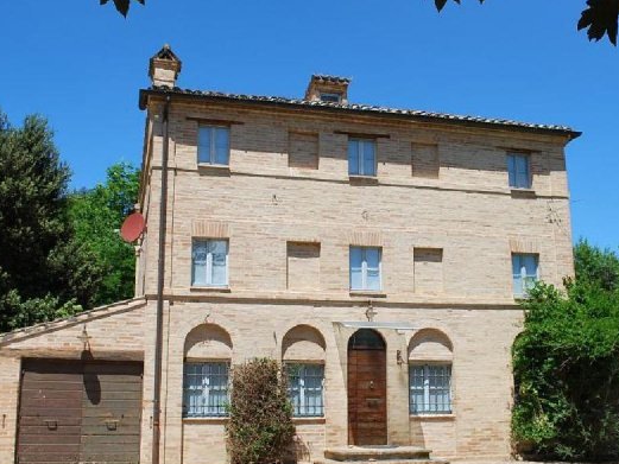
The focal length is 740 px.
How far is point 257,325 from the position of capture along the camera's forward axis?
18.3 meters

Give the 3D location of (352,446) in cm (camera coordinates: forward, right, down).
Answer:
(1809, 105, 526)

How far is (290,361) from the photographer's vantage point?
728 inches

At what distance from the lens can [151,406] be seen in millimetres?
17176

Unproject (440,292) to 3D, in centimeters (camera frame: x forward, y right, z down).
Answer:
(1975, 350, 162)

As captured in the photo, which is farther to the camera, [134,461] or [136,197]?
[136,197]

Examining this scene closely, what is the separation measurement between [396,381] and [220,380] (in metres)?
4.43

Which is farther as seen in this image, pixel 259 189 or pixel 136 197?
pixel 136 197

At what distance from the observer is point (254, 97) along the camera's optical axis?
19229mm

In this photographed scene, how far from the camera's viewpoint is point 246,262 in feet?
61.1

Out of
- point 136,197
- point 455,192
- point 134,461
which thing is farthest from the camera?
point 136,197

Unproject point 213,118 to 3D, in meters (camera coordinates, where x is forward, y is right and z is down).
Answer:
(19.16, -2.45, -2.91)

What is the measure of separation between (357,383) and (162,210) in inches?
256

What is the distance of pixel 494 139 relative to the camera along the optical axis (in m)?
21.0

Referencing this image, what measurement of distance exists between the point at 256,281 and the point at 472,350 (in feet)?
19.7

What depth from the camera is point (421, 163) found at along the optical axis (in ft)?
67.3

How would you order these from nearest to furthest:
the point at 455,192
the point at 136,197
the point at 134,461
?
the point at 134,461 < the point at 455,192 < the point at 136,197

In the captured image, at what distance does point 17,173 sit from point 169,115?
8741 millimetres

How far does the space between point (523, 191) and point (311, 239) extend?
20.9ft

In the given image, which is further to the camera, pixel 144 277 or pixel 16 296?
pixel 16 296

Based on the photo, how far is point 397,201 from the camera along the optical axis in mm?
19985

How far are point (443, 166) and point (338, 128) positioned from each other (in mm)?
3151

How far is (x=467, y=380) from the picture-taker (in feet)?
63.3
